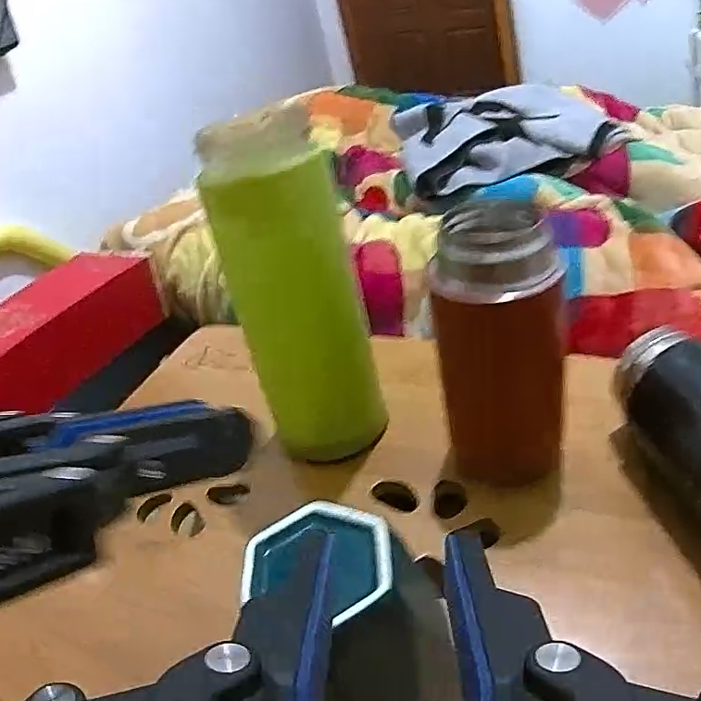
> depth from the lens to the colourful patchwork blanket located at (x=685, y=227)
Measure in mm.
Around 560 millimeters.
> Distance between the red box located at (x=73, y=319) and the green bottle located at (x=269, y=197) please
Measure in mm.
They're about 447 millimeters apart.
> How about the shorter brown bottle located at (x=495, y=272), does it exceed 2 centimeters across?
Yep.
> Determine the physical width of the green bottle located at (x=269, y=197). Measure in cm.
Around 6 centimeters across.
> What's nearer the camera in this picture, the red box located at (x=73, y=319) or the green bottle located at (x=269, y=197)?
The green bottle is nearer.
